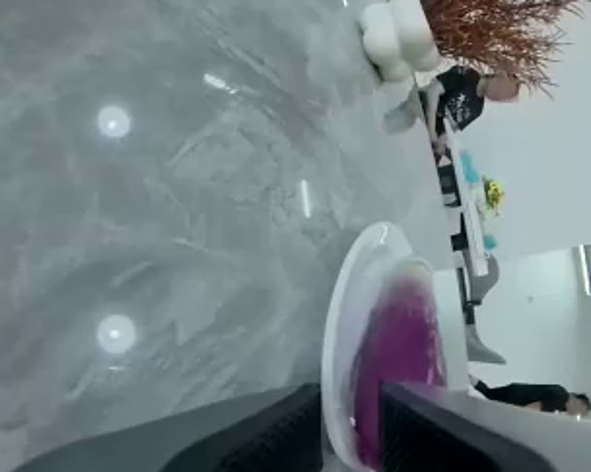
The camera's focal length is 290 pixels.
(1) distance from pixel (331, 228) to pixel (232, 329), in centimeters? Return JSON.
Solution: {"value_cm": 9}
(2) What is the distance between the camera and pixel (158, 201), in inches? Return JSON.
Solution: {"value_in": 4}
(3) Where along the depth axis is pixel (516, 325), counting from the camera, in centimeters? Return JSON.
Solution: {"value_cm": 408}
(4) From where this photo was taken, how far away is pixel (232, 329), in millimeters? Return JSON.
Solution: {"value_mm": 108}
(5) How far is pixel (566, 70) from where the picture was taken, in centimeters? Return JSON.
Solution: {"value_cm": 201}
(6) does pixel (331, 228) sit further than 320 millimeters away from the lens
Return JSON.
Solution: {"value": false}
